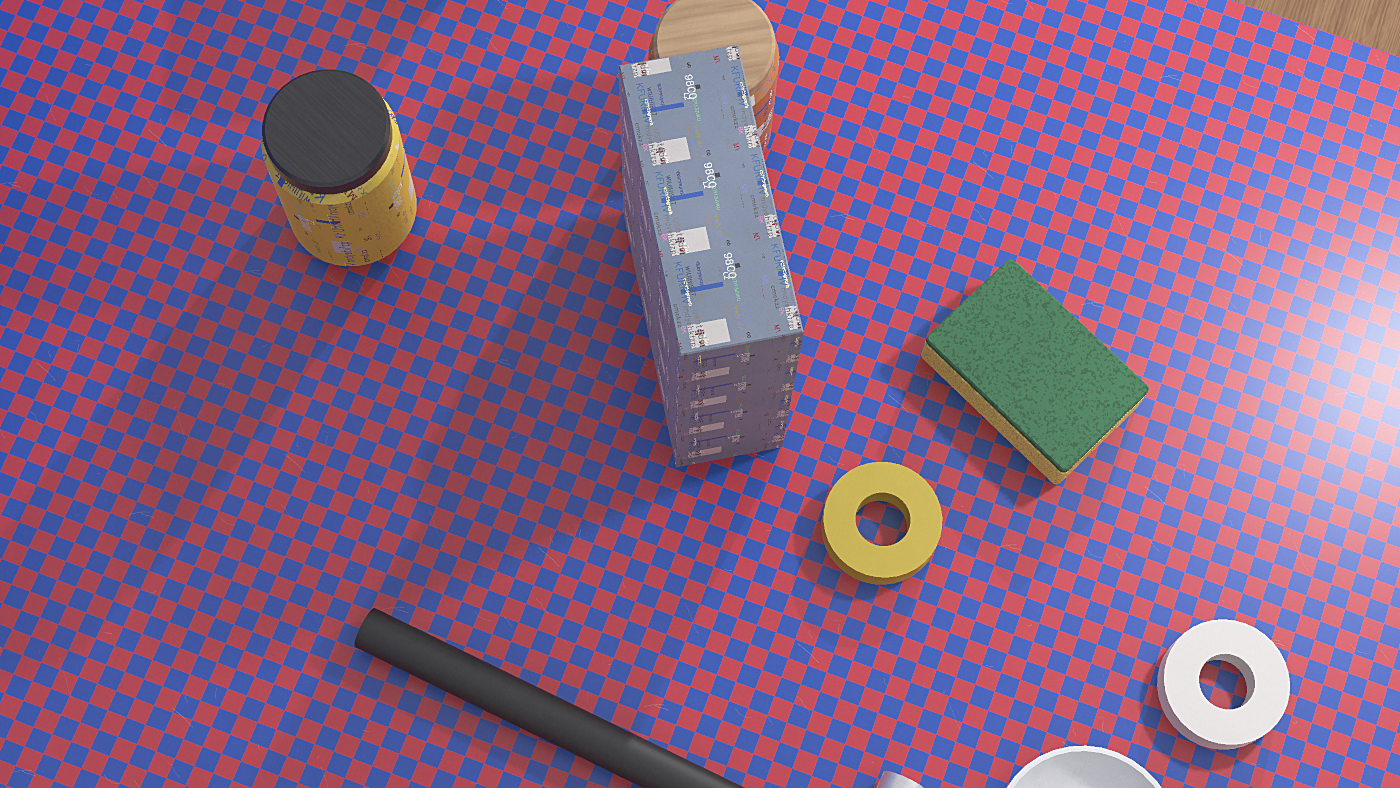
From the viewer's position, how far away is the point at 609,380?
139.3 centimetres

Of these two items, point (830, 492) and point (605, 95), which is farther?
point (605, 95)

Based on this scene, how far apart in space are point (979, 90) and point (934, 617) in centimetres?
33.5

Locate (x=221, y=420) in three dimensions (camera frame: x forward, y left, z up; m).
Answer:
(1.382, 0.283, -0.016)

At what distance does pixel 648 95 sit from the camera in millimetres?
1215

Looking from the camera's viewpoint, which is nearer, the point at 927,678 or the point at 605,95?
the point at 927,678

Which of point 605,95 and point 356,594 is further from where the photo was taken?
point 605,95

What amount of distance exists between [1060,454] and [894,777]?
210 mm

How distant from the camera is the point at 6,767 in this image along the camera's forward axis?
51.95 inches

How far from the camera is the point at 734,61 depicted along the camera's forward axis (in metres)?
1.221

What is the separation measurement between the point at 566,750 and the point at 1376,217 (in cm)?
59.1

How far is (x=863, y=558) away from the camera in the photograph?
4.411 ft

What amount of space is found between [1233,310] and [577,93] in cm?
42.2

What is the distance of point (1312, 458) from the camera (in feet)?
4.550

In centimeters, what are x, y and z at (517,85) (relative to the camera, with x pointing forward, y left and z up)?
(144.8, 11.3, 19.1)

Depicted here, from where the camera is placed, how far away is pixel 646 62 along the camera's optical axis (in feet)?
4.003

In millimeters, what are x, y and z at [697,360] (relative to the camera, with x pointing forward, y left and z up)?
(1187, 1, 17)

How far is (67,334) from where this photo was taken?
54.94 inches

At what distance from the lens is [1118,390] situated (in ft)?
4.468

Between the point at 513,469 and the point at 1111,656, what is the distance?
1.196ft

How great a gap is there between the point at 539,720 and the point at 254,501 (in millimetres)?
217
